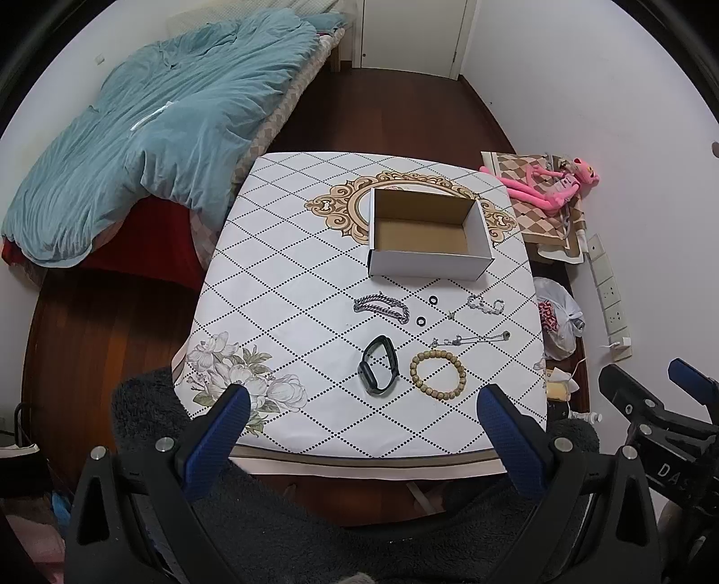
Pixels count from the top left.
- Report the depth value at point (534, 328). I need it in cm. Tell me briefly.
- Point (534, 328) sits 39.9 cm from the camera.
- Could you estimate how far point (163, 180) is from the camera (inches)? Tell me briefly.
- The camera sees point (163, 180) at a depth of 14.5 in.
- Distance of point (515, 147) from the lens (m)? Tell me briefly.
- Point (515, 147) is at a depth of 1.186 m.
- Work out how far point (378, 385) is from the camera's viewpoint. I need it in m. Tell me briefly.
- Looking through the camera, point (378, 385) is about 0.358 m away.
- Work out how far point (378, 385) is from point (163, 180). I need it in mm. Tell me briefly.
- The actual distance between point (378, 385) and point (163, 180) is close to 508 mm.
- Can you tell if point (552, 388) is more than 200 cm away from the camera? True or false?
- False.
